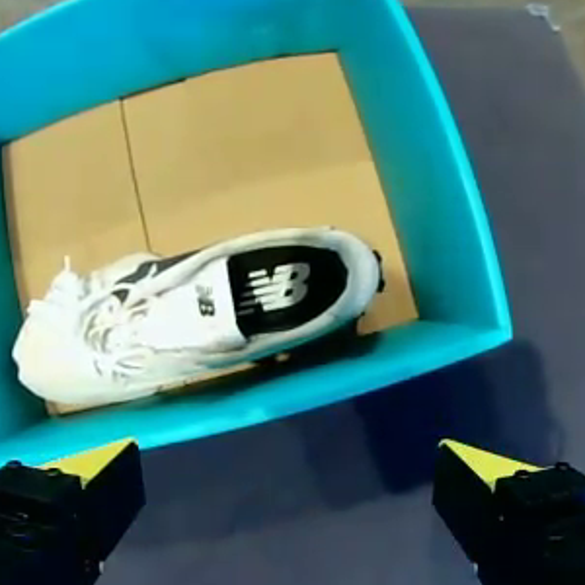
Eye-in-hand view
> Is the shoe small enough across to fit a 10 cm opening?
Yes
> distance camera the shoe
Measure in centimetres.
24.3
